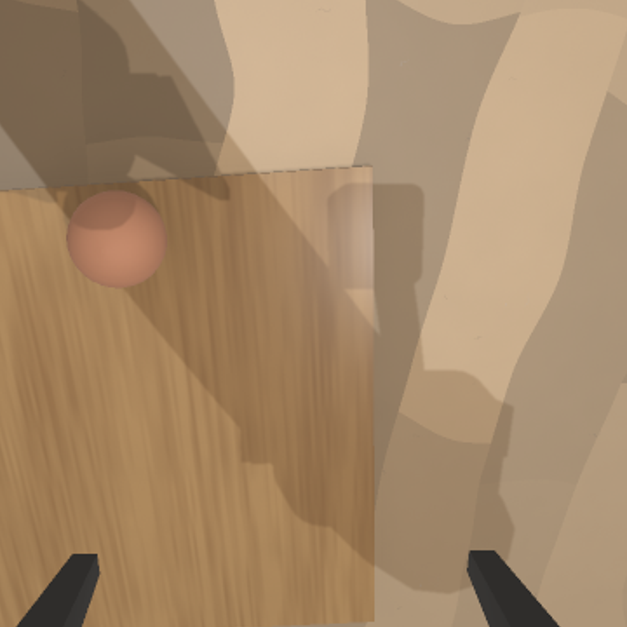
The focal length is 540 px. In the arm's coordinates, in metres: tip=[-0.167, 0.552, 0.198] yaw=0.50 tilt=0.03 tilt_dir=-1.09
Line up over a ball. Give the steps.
Ball: pixel (117, 239)
Spot straight below the gripper: (275, 282)
Offset right in the picture: about -0.059 m
Offset up in the picture: about 0.029 m
Picture right, in the arm's axes = (cos(yaw), sin(yaw)) = (cos(0.50), sin(0.50)) = (0.878, 0.479)
Picture up, in the arm's axes = (-sin(yaw), cos(yaw)) = (-0.479, 0.878)
Move = offset right * picture right + offset up * picture up = -0.059 * (0.878, 0.479) + 0.029 * (-0.479, 0.878) = (-0.066, -0.003) m
Goal = tip + move = (-0.167, 0.552) + (-0.066, -0.003) = (-0.233, 0.549) m
Distance to move = sqrt((-0.066)^2 + (-0.003)^2) = 0.066 m
Lined up before the move (within 0.02 m)? 0.066 >= 0.02, so no
